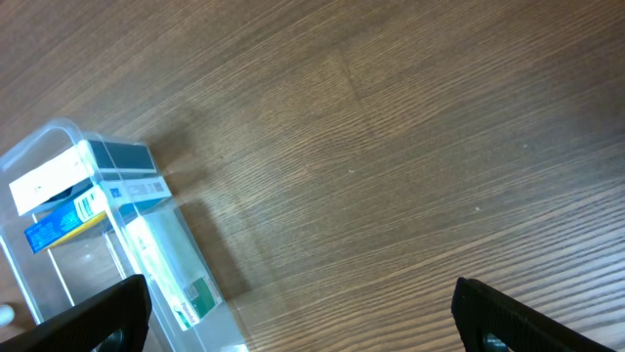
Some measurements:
Query: how far do the fingers have to go forward to get to the container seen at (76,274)
(Unit: mm) Answer in JSON.
Result: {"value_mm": 237}
Query: How far does the container sit to either side of the jaws? (Unit: mm) Answer in JSON. Positive means left.
Result: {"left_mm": 299}
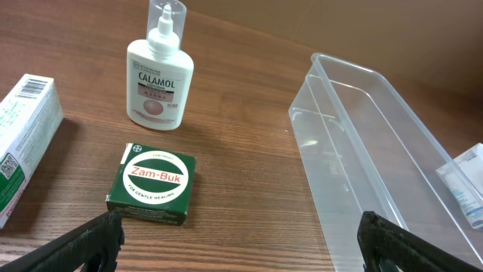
Query: how far do the fingers have to go forward to get to the dark green ointment box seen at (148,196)
(Unit: mm) Answer in JSON.
Result: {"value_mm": 90}
Query: How far does the container seen at (376,184) sit to either side of the jaws? (Unit: mm) Answer in JSON. Positive means left.
Result: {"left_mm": -110}
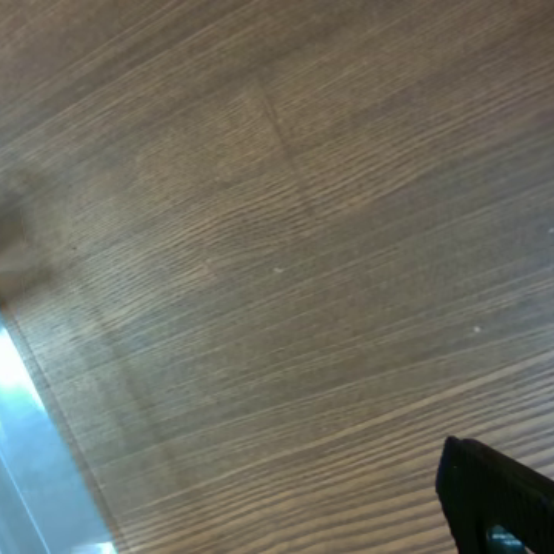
Query: how far do the fingers have to go forward to get to the container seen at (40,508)
(Unit: mm) Answer in JSON.
Result: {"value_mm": 186}
Query: How far does the container sit to either side of the jaws? (Unit: mm) Answer in JSON. Use signs: + is left.
Result: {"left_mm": 127}
